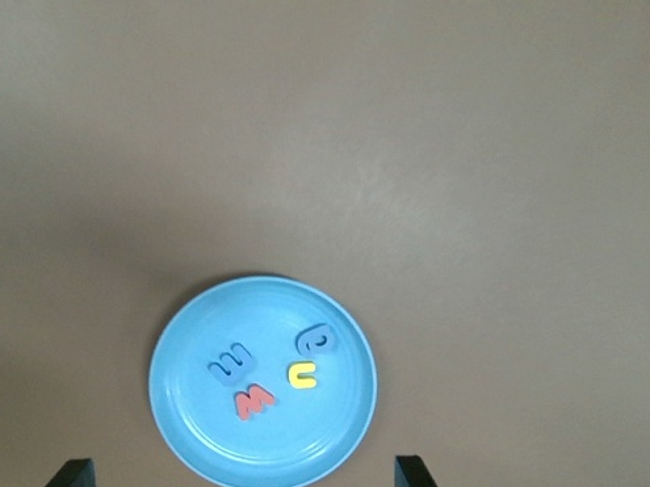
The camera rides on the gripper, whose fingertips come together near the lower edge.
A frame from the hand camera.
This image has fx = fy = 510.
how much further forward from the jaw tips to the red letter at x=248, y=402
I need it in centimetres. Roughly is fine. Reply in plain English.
Moving straight along its axis, the tool tip reaches the level of the red letter at x=248, y=402 after 28cm.
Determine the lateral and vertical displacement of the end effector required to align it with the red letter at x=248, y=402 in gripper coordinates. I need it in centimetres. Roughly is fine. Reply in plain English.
To line the gripper up with the red letter at x=248, y=402 in its own frame, it should move 1cm left and 8cm down.
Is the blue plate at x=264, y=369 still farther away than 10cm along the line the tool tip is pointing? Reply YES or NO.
YES
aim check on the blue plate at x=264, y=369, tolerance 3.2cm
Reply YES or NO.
NO
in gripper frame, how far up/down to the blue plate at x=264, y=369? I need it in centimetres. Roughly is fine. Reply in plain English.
In the gripper's frame, the vertical correction needed to align with the blue plate at x=264, y=369 is 5cm down.
